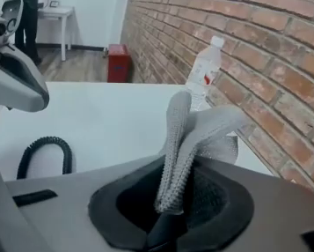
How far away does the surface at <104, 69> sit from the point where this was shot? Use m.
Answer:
1.89 m
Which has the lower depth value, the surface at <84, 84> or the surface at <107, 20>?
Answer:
The surface at <84, 84>
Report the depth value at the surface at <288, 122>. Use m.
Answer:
0.23 m
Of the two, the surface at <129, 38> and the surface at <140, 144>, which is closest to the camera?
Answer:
The surface at <140, 144>
